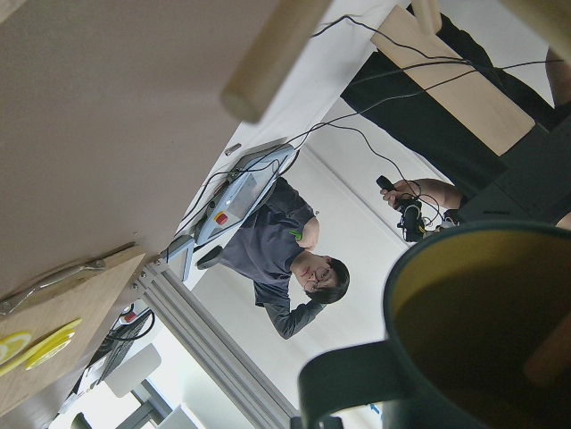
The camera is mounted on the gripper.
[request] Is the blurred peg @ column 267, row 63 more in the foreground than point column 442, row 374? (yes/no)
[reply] Yes
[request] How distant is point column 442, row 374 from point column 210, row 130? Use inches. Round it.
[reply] ~13in
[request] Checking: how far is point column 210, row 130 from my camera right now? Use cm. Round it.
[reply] 44cm, roughly.
